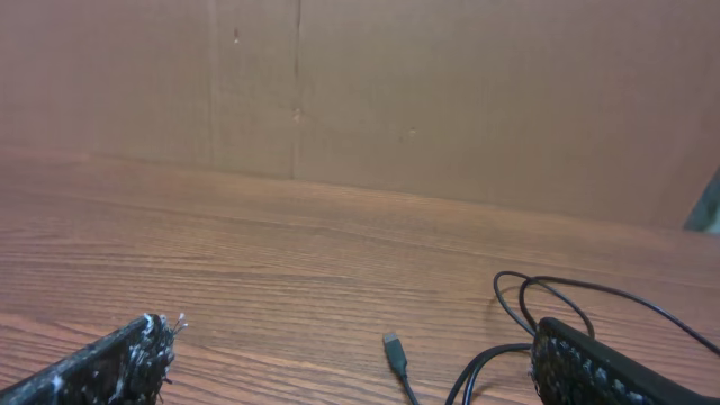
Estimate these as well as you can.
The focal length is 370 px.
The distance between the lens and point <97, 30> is 0.584 m.
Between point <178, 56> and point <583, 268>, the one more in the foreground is point <583, 268>.
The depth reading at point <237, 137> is 0.630 m.
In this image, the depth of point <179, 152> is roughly 0.655 m.
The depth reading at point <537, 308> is 0.386 m.
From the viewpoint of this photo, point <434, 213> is 0.574 m away.
